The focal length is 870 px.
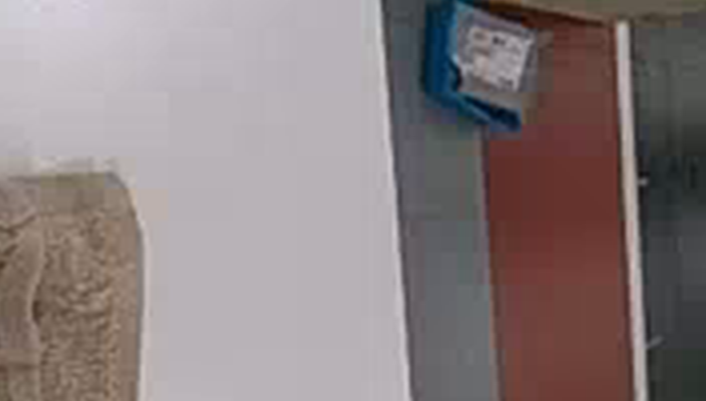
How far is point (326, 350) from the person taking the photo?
1.057 ft

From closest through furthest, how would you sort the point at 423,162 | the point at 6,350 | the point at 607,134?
the point at 6,350
the point at 423,162
the point at 607,134

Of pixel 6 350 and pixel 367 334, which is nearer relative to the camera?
pixel 6 350

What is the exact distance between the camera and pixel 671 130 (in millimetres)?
3126

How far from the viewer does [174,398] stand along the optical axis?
0.27 metres

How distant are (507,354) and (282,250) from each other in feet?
6.20

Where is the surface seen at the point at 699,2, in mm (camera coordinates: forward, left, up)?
(2409, -892, 513)

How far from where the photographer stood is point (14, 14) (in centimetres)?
22.9

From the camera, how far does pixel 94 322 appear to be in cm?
23.3

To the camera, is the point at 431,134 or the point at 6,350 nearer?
the point at 6,350

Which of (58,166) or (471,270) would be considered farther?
(471,270)

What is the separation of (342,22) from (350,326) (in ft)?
0.38

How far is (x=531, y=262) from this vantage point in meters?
2.25

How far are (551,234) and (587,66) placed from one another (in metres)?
0.54

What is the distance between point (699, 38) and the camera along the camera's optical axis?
3.43 meters

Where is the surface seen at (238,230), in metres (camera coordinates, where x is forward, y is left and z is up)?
(0.290, 0.039, -0.010)

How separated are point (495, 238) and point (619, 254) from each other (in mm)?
775

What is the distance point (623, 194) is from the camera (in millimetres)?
2752

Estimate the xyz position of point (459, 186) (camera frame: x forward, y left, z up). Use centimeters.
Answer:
(197.4, -22.9, 2.8)

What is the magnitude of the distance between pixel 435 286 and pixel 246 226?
1602mm

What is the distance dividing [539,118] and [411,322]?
0.79m

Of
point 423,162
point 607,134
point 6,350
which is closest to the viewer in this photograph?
point 6,350

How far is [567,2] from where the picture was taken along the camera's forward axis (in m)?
2.31
